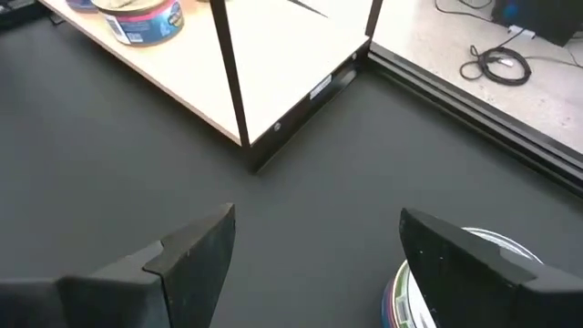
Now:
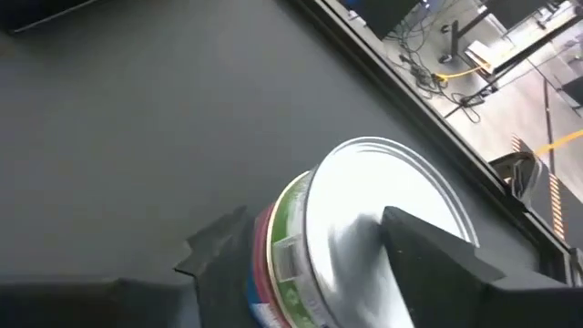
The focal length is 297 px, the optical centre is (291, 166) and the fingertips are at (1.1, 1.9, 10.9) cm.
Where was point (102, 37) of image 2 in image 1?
[298, 163]
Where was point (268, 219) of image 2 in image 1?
[392, 287]
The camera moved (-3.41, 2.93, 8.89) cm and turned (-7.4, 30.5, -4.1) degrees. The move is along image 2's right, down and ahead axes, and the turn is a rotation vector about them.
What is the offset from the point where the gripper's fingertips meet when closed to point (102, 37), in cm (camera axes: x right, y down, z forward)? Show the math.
Same point in image 1: (298, 163)
Lens distortion: small
Corrected for the turn = (298, 163) rotated by (7.4, -30.5, 4.1) degrees = (126, 114)
Disparity in y = 114 - 37 = 77 px
Pixels from centre = 114 - 166 = -52 px
Depth = (focal length × move down - pixels from centre × move ahead) / disparity = (297 × 2.93 - (-52) × 8.89) / 77 = (870.21 - (-462.28)) / 77 = 1332.49 / 77 = 17.3 cm
Right of the camera ≈ -11.2 cm
Down from the camera ≈ -7.6 cm
Offset = (right, down, depth) - fingertips = (-11.2, -7.6, 17.3) - (1.1, 1.9, 10.9) = (-12.3, -9.5, 6.4) cm
Would the fingertips close on that exact spot? no
